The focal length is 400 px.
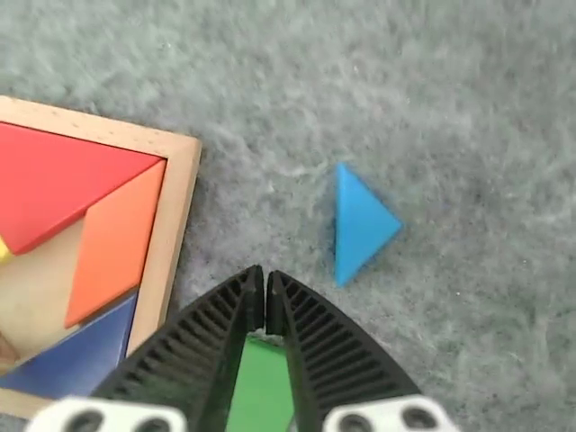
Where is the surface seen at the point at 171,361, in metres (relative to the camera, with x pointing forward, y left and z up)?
(0.087, 0.027, -0.031)

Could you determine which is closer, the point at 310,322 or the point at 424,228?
the point at 310,322

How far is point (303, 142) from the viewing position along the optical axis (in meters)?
0.161

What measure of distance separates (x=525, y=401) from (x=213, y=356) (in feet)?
0.449

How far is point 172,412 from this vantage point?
0.073 meters

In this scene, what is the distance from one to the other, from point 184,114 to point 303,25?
0.059 meters

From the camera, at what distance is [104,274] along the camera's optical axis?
155 mm

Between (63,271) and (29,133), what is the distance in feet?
0.179

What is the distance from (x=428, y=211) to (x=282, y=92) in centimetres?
7.5

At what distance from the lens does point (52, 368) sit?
0.511 ft

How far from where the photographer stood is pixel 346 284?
16.4 centimetres

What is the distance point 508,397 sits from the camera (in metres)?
0.161

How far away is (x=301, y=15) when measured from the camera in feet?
0.532

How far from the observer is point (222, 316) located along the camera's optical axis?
0.344 feet

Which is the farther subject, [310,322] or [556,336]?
[556,336]

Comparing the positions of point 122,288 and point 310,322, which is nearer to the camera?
point 310,322

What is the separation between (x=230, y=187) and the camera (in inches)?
6.38

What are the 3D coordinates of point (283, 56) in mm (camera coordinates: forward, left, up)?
(162, 6, 64)

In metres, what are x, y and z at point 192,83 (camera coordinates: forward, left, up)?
(0.163, 0.042, 0.053)

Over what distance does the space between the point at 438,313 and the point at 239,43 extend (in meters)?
0.134

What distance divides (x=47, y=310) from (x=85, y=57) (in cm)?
10.3
